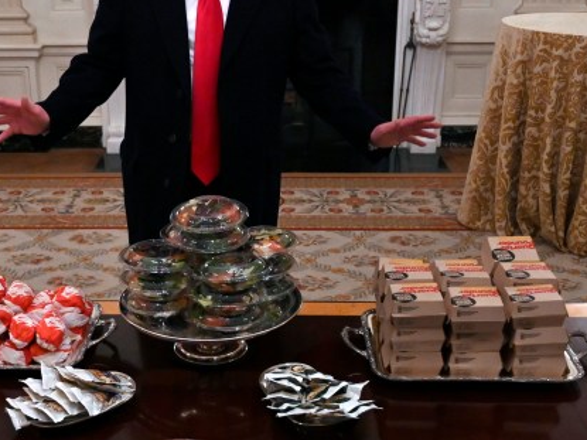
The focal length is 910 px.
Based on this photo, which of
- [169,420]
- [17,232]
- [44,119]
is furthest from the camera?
[17,232]

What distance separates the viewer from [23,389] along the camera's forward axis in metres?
1.46

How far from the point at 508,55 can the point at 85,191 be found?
2.17 metres

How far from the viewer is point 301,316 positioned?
1.74 metres

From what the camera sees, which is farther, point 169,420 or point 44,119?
point 44,119

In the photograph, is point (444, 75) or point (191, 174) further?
point (444, 75)

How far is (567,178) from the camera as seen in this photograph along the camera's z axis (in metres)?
3.96

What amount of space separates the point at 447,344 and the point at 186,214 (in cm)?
48

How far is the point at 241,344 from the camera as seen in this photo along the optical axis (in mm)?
1597

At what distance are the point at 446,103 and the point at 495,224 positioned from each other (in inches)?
69.7

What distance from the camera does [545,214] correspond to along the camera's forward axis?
4.04 metres

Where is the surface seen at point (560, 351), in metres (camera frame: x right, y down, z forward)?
(0.43, 0.22, 1.51)

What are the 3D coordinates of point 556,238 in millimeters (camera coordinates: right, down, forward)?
(1118, 86, 4038)

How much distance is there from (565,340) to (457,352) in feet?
0.57

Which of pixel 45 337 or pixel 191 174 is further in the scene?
pixel 191 174

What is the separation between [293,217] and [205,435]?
3.05 meters

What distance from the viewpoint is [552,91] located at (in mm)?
3889

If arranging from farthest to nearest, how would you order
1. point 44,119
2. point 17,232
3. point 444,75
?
1. point 444,75
2. point 17,232
3. point 44,119

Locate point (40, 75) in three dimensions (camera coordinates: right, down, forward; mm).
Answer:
(-1570, -894, 5545)

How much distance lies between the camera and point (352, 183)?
4.96 m

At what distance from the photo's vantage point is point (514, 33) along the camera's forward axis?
4.01m

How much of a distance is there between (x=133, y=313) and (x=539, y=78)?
2847 millimetres

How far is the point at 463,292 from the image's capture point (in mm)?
1511
